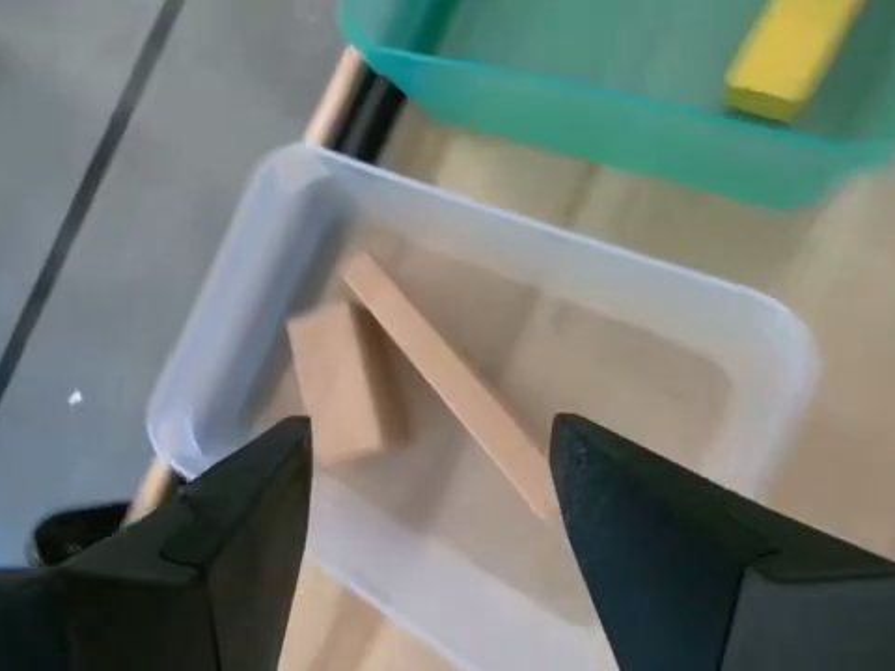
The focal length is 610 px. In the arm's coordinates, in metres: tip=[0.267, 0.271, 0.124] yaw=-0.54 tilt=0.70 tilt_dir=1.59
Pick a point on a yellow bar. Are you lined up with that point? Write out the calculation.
Yellow bar: pixel (800, 28)
Spot straight below the gripper: (555, 463)
Gap right in the image ~ 0.095 m
Gap up in the image ~ 0.143 m
Image right, in the arm's axes = (cos(yaw), sin(yaw)) = (cos(-0.54), sin(-0.54)) = (0.858, -0.514)
Image up, in the arm's axes = (-sin(yaw), cos(yaw)) = (0.514, 0.858)
Move = gap right * image right + gap up * image up = 0.095 * (0.858, -0.514) + 0.143 * (0.514, 0.858) = (0.155, 0.074) m
Goal = tip + move = (0.267, 0.271) + (0.155, 0.074) = (0.422, 0.345) m
Length of the move = sqrt(0.155**2 + 0.074**2) = 0.172 m
Lined up (within 0.02 m)? 0.172 >= 0.02, so no
